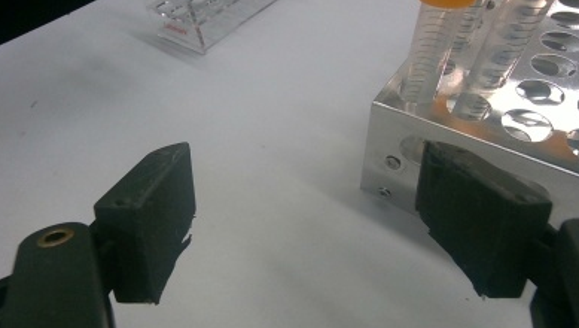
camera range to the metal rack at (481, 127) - 5.5 inches
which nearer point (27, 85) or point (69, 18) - Point (27, 85)
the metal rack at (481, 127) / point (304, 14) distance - 10.8 inches
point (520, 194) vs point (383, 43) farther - Point (383, 43)
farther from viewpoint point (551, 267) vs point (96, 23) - Point (96, 23)
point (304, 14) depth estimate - 14.1 inches
